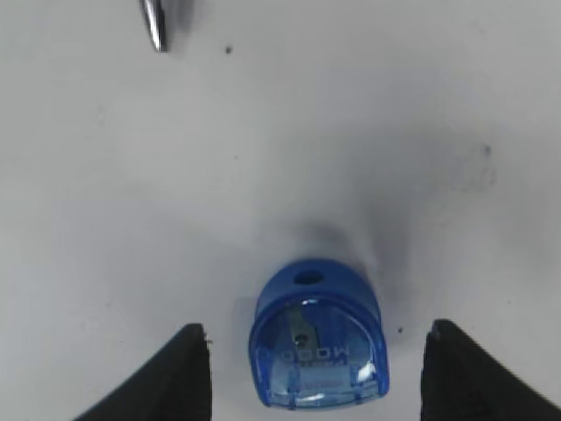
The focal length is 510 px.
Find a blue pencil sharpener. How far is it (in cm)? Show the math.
Location: (318, 345)
Edges: (307, 260), (324, 407)
Apparent size = sqrt((324 - 307)^2 + (407 - 260)^2) = 148 px
Real size ≈ 4.1 cm
Distance from the camera = focal length * real size / apparent size = 510 * 4.1 / 148 = 14.1 cm
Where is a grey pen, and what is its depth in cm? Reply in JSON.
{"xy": [156, 31], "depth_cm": 11.2}
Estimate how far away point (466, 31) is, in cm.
11.8
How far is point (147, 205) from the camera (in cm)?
13.6
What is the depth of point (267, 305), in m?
0.131
